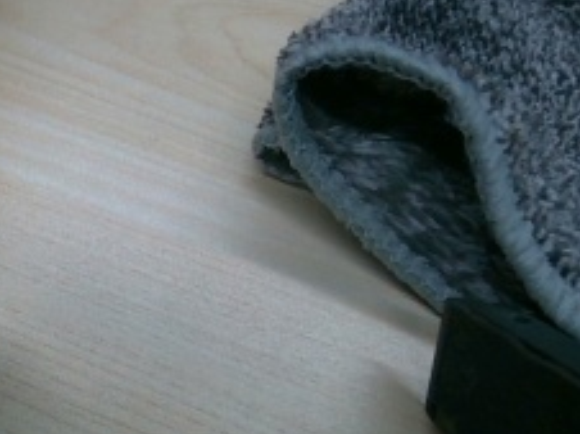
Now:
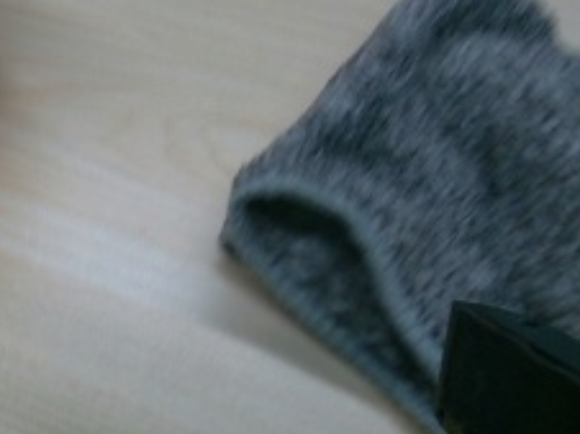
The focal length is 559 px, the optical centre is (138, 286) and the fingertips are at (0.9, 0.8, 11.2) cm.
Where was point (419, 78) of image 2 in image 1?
out of view
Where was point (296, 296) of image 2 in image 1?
[360, 213]
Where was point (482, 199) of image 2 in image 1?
out of view
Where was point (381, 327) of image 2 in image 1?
[473, 252]
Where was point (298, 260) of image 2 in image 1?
[363, 166]
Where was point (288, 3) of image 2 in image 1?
out of view
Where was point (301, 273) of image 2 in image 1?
[366, 183]
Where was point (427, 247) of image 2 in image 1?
[536, 146]
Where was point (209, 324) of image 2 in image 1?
[241, 254]
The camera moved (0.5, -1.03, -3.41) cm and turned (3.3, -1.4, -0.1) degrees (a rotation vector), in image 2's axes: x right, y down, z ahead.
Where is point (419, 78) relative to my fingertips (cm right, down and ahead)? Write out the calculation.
Same point in image 1: out of view, so can't triangulate
Depth by eye ≈ 15.3 cm
Right of the camera ≈ 7.8 cm
Down from the camera ≈ -5.8 cm
From the fingertips = (right, down, depth) − fingertips = (7.8, -5.8, 15.3) − (0.9, 0.8, 11.2) = (6.9, -6.6, 4.1) cm
Between the fingers? no
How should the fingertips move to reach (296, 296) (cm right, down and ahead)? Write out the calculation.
Same point in image 1: (360, 213)
Lens distortion: small
Corrected for the turn = (360, 213) rotated by (-3.3, 1.4, 0.1) degrees = (375, 245)
Parallax in x = 375 − 296 = 79 px
Pixels from centre = 375 − 138 = 237 px
Depth = (focal length × move right − pixels from centre × move ahead) / parallax = (559 × 0.5 − 237 × (-3.41)) / 79 = (279.5 − (-808.17)) / 79 = 1087.67 / 79 = 13.8 cm
Right of the camera = (x − centre x) × depth / focal length = (296 − 138) × 13.8 / 559 = 3.9 cm
Down from the camera = (y − centre y) × depth / focal length = (296 − 286) × 13.8 / 559 = 0.2 cm
From the fingertips = (right, down, depth) − fingertips = (3.9, 0.2, 13.8) − (0.9, 0.8, 11.2) = (3.0, -0.6, 2.6) cm
Between the fingers? no
